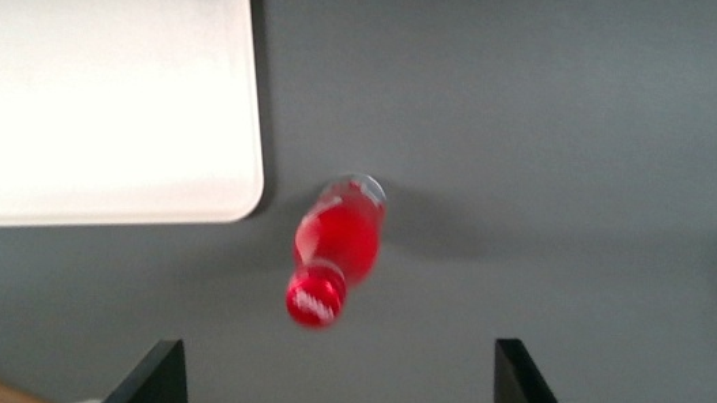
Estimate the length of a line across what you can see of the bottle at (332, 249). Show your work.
Real span: about 4.6 cm
Edges: (295, 243), (374, 257)
Span in the image = sqrt((374 - 295)^2 + (257 - 243)^2) = 80 px
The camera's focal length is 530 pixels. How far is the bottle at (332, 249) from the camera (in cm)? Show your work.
Distance from the camera = focal length * real span / span in the image = 530 * 4.6 / 80 = 30.5 cm
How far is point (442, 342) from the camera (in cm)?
44.1
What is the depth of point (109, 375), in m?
0.462
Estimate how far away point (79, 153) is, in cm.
42.4
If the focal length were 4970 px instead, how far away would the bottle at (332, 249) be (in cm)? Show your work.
Distance from the camera = focal length * real span / span in the image = 4970 * 4.6 / 80 = 285.8 cm
